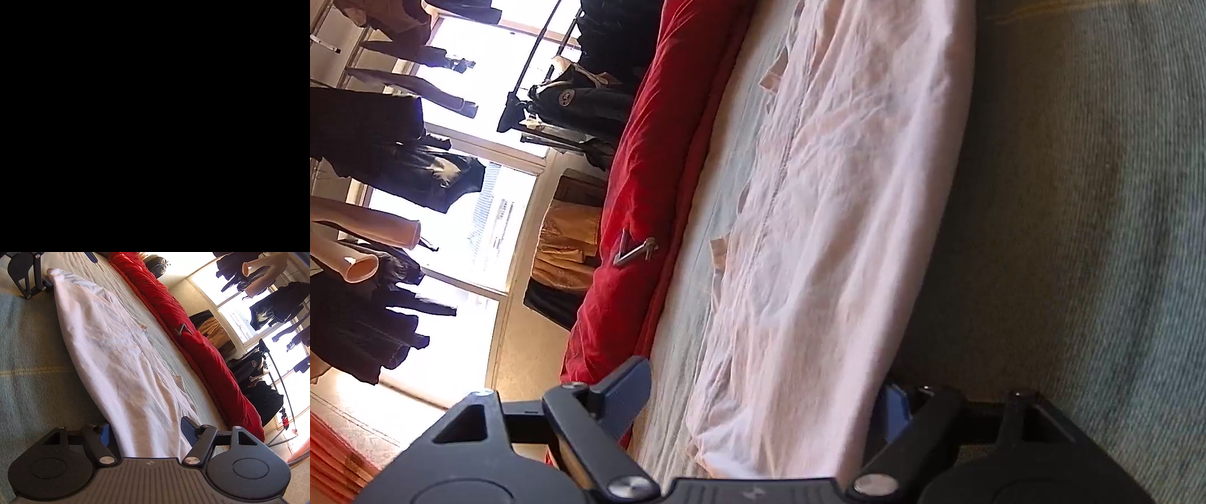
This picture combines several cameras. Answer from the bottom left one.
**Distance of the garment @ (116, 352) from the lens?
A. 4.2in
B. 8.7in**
B

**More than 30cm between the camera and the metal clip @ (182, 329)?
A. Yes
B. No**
A

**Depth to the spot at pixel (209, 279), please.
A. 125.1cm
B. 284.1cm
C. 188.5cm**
C

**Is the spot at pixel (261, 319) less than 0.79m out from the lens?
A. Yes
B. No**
B

